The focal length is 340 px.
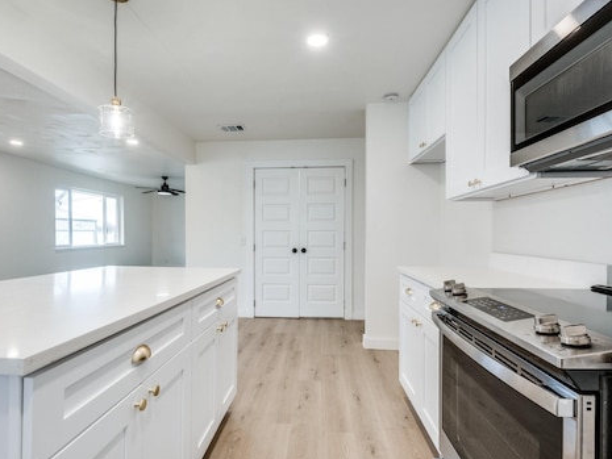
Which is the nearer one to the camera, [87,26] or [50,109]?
[87,26]

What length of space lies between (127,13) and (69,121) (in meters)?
2.07

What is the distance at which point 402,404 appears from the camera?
229 cm

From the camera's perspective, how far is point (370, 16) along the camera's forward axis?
210 cm

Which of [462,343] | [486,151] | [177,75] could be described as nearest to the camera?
[462,343]

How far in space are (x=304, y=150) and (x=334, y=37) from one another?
2453 mm

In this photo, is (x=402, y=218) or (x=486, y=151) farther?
(x=402, y=218)

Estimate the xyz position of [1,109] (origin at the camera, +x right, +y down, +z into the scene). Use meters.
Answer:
(-2.92, -1.15, 3.24)

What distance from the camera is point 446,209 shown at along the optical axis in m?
3.24

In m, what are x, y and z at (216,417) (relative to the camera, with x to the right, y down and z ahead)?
(-0.46, 0.97, 1.73)

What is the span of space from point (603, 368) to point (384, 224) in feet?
9.24

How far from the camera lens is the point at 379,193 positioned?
11.4 feet

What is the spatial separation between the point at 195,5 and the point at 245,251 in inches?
127

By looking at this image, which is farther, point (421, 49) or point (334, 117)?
point (334, 117)

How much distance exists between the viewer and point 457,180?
212 cm

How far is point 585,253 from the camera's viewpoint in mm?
1543

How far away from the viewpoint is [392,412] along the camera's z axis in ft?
7.18

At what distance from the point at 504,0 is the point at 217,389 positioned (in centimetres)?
235

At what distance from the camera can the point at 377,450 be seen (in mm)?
1796

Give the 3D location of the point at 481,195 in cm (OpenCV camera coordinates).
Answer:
(104, -20, 207)

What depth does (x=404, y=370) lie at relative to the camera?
7.42 feet

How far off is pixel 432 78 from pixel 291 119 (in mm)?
1661

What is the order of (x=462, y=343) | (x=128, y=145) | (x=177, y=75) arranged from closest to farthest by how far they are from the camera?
(x=462, y=343)
(x=177, y=75)
(x=128, y=145)
